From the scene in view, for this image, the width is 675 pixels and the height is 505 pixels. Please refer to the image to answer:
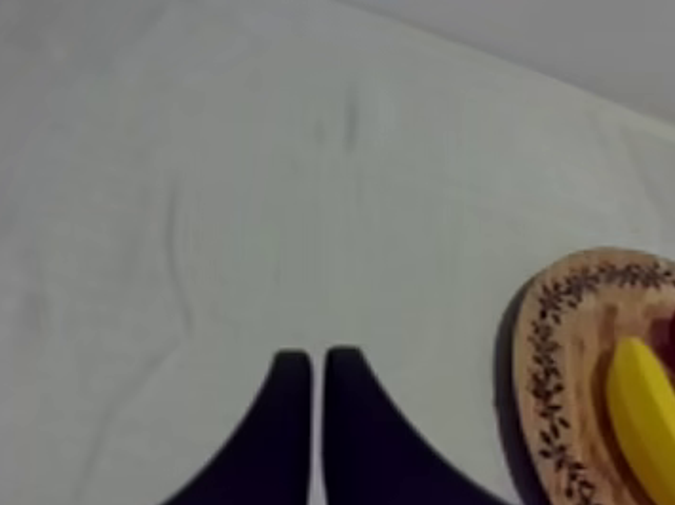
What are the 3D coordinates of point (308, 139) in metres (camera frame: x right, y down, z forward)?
(-0.019, -0.076, 0.493)

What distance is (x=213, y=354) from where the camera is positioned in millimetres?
350

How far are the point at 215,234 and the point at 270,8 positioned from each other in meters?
0.290

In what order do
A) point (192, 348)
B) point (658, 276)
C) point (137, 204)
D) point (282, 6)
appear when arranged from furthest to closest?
point (282, 6)
point (658, 276)
point (137, 204)
point (192, 348)

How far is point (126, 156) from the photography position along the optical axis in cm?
42.6

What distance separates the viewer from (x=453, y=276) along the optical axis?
43.9 cm

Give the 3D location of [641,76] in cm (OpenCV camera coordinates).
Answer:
(31.9, -18.0, 70.6)

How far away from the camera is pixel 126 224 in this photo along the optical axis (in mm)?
390

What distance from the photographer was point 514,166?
553mm

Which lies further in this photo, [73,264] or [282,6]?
[282,6]

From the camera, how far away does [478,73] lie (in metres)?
0.651

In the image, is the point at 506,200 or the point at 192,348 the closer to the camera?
the point at 192,348

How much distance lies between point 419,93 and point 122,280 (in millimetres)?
316

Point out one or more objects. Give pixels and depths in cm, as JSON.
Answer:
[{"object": "board", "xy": [554, 411], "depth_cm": 37.0}, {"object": "banana", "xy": [662, 439], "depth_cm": 33.5}]

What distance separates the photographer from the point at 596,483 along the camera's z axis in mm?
342

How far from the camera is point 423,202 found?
0.482m

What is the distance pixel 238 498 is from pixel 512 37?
2.231ft

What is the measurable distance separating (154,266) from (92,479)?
0.412 feet
